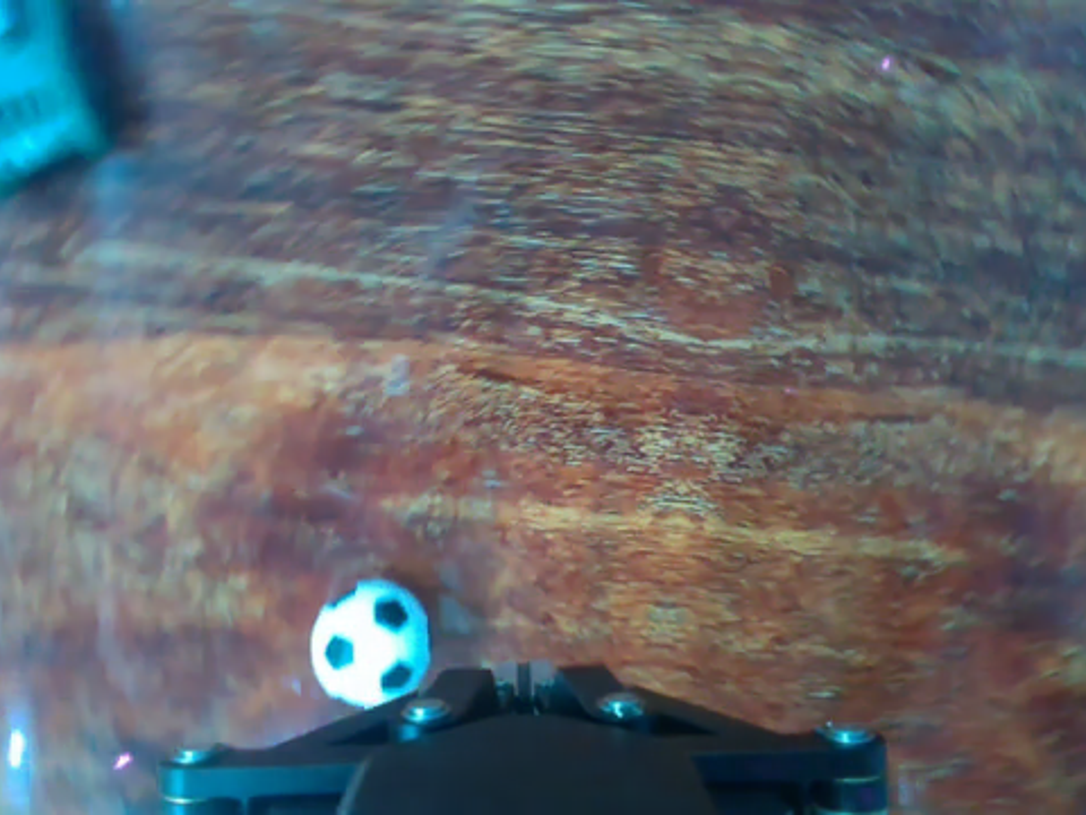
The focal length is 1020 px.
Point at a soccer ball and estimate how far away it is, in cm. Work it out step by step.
Position in the image: (372, 625)
Edge pixels: (313, 644), (428, 644)
Size in pixels = 428 - 313 = 115 px
Real size ~ 3.3 cm
Depth = focal length * real size / size in pixels = 1020 * 3.3 / 115 = 29.3 cm
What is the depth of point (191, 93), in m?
0.286
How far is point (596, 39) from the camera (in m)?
0.291
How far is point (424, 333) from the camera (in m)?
0.305
